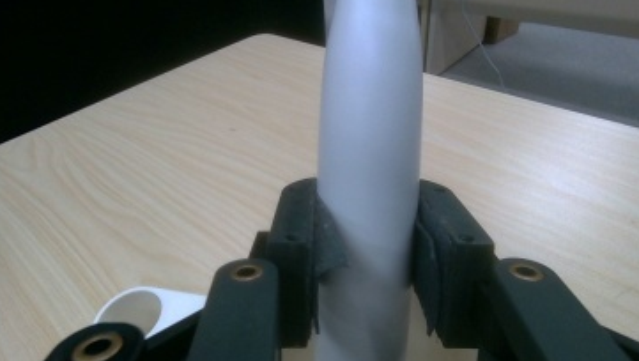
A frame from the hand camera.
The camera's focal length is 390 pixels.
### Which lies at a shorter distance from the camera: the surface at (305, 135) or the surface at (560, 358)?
surface at (560, 358)

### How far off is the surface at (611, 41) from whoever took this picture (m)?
1.767

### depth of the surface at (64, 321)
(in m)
0.232

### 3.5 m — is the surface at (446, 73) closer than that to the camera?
Yes

